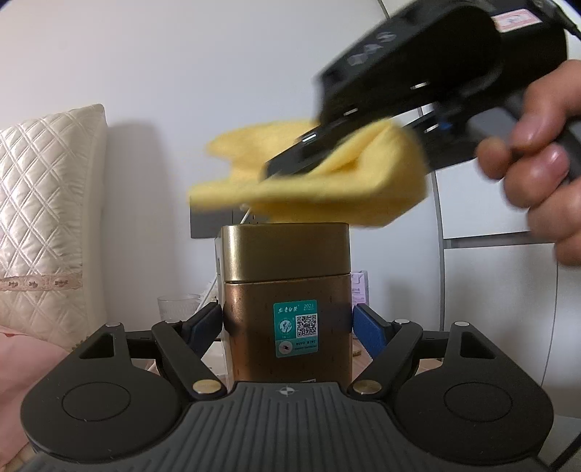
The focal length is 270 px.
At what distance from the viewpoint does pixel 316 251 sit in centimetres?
12.6

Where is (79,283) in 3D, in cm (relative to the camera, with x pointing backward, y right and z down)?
(-40.7, -39.4, 7.5)

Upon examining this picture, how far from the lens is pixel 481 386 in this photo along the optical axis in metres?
0.05

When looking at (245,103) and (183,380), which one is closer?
(183,380)

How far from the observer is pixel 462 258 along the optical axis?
19.67 inches

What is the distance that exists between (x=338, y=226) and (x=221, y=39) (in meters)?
0.81

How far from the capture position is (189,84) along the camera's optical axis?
590 mm

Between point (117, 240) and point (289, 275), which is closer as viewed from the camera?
point (289, 275)

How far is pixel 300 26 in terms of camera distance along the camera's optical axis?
63.3 centimetres

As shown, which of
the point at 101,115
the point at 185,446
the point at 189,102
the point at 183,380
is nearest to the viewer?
the point at 185,446

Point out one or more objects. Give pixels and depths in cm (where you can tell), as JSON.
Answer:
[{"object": "teal label", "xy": [296, 329], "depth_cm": 12.1}, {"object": "tin", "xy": [287, 309], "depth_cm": 12.1}, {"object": "yellow cloth", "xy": [327, 189]}]

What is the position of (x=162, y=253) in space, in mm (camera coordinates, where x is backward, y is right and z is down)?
(-548, -266, 21)

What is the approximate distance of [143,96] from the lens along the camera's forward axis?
56.1 centimetres

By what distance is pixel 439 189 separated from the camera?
55.7 centimetres

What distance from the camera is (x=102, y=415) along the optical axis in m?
0.04

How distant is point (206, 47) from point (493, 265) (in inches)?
35.72

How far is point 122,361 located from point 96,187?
1.913 ft

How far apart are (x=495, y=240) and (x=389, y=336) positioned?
1.597ft
